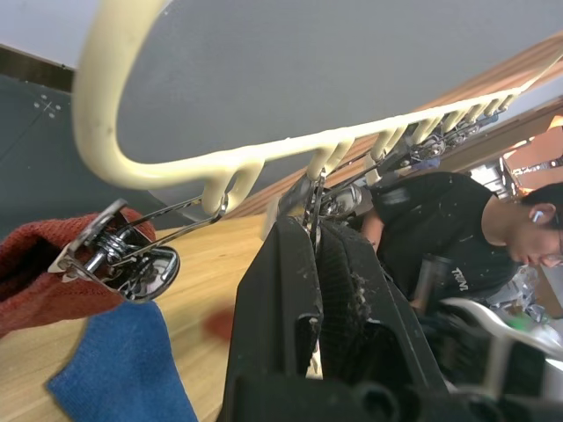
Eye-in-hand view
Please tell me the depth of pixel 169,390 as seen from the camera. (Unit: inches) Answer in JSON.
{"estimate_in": 12.6}

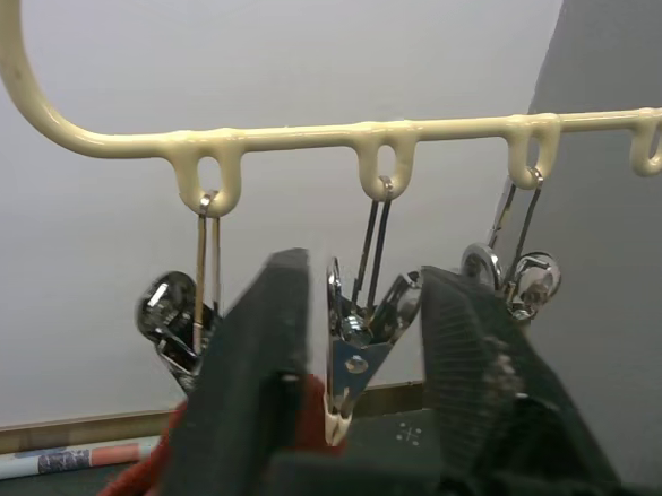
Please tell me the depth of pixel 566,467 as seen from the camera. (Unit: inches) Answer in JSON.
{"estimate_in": 2.4}

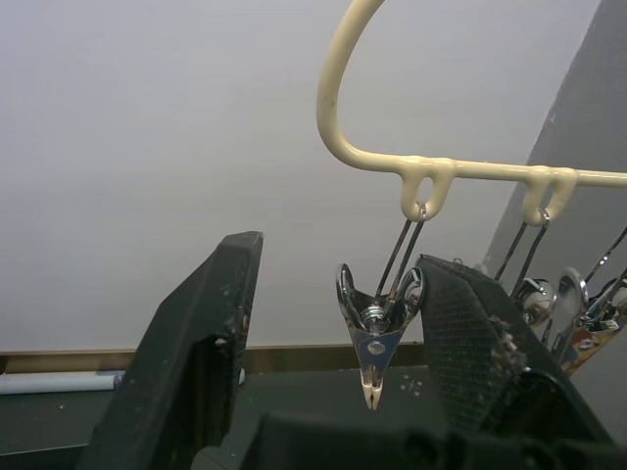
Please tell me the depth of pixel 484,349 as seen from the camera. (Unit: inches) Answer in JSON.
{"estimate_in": 2.8}

